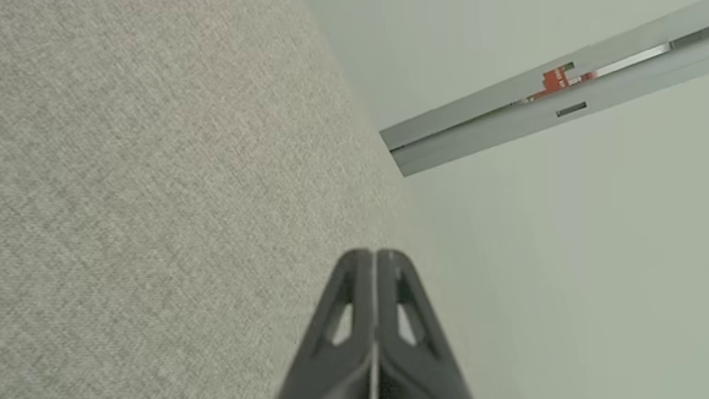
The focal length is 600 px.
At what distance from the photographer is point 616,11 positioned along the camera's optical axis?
655 millimetres

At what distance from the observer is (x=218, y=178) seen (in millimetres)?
242

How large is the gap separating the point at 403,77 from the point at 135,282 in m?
0.597

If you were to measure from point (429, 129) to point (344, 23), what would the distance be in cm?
17.0

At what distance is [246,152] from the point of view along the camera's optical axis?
26.5 cm

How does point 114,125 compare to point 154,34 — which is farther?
point 154,34

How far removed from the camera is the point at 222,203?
0.238 metres

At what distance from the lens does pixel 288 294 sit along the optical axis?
25.8 centimetres

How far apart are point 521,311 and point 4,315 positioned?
2.737ft

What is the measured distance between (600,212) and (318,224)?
59.4 centimetres

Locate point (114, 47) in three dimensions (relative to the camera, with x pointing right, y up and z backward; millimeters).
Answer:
(-85, 55, -215)

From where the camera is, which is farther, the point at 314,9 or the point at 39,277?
the point at 314,9

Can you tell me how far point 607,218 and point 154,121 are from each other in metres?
0.700

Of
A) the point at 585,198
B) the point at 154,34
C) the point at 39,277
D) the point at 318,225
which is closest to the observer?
the point at 39,277

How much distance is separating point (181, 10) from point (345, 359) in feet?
0.730

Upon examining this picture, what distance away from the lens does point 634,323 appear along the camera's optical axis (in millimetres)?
866

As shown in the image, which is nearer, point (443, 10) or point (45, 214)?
point (45, 214)

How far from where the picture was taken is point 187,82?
24.6 centimetres

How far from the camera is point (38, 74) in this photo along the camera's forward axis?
0.183 meters

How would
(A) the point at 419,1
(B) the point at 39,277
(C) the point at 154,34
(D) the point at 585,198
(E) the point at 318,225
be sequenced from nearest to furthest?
(B) the point at 39,277
(C) the point at 154,34
(E) the point at 318,225
(A) the point at 419,1
(D) the point at 585,198

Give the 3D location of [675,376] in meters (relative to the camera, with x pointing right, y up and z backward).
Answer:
(0.502, -0.276, -0.904)

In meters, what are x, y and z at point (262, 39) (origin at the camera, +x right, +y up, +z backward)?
(-0.047, 0.084, -0.316)

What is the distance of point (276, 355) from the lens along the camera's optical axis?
9.34 inches
